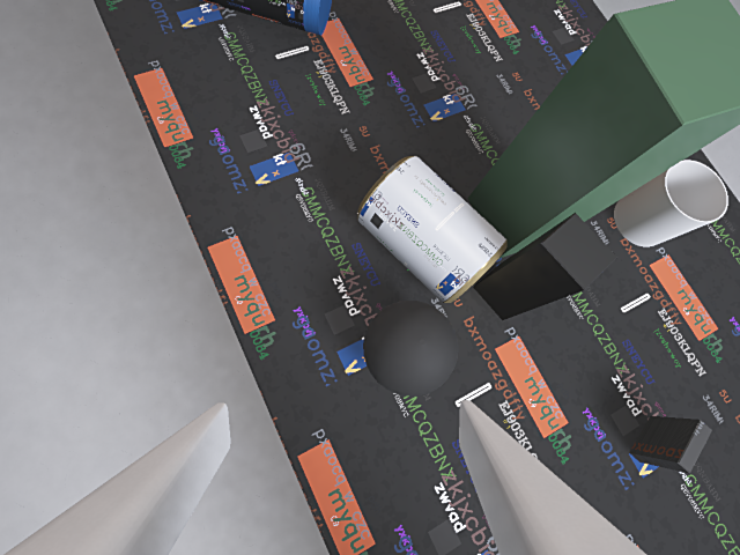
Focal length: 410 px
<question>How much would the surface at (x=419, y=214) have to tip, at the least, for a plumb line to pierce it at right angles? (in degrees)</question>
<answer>23 deg</answer>
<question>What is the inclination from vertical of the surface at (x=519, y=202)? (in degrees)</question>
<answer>0 deg</answer>
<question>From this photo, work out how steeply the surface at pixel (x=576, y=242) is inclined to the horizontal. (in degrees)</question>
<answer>0 deg</answer>
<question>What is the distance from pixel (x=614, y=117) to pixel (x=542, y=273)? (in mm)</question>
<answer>105 millimeters</answer>
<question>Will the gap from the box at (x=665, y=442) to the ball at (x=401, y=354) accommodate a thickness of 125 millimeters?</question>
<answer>yes</answer>
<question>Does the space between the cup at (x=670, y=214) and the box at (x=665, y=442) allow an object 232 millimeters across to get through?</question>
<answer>no</answer>
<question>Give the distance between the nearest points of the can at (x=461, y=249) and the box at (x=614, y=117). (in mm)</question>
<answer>11 millimeters</answer>
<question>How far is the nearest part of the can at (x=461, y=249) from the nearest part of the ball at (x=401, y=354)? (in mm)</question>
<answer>12 millimeters</answer>
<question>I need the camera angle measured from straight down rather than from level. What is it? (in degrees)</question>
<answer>17 deg</answer>
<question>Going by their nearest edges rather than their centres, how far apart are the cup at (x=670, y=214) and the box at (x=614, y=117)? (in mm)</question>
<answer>66 millimeters</answer>
